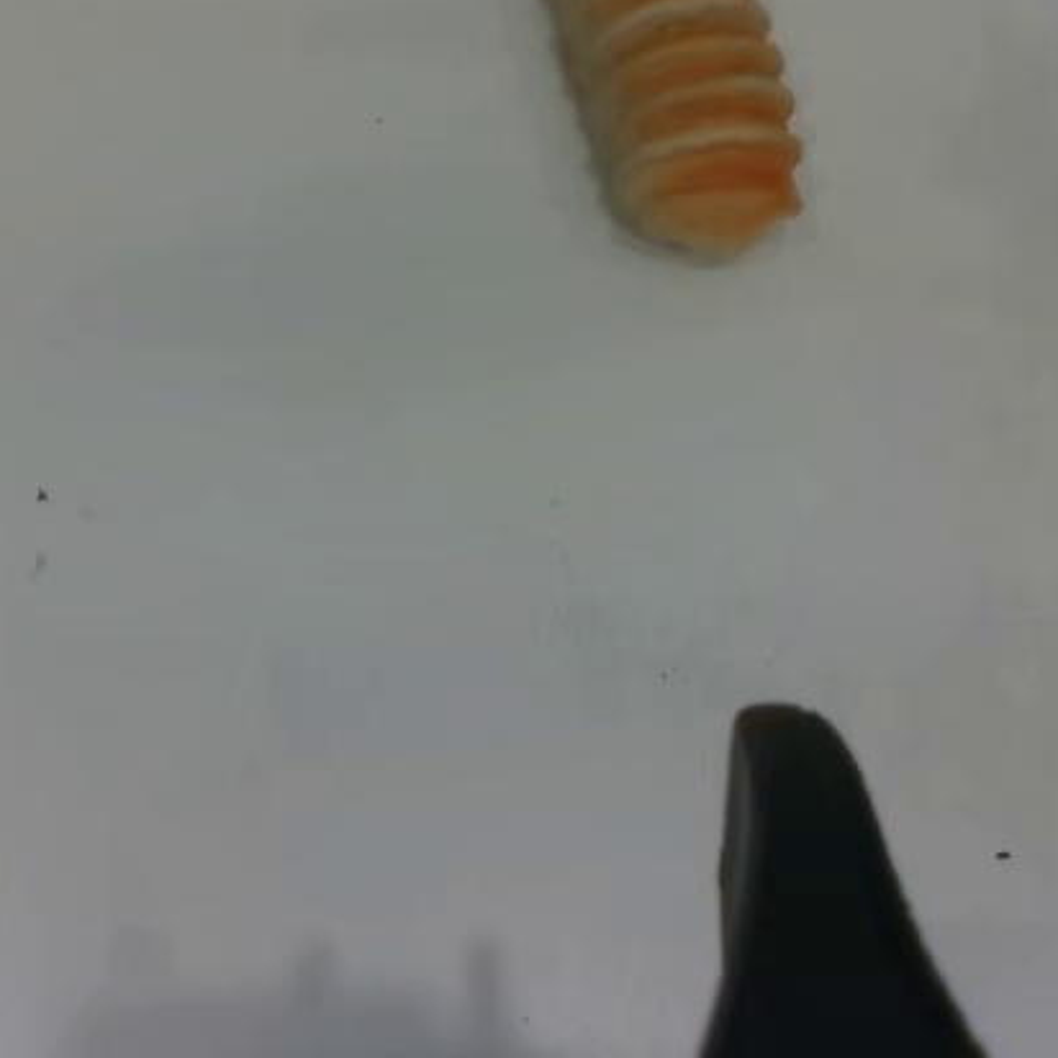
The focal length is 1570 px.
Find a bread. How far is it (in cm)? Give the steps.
Position in the image: (674, 42)
Opposite edges: (563, 79), (766, 13)
Span in pixels = √((766 − 563)² + (79 − 13)²) = 213 px
True span ≈ 7.0 cm
Depth = focal length × true span ÷ span in pixels = 1570 × 7.0 ÷ 213 = 51.6 cm
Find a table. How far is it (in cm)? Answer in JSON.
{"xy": [139, 468], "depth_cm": 48.0}
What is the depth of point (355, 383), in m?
0.49
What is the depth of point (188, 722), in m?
0.46
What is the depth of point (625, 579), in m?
0.48
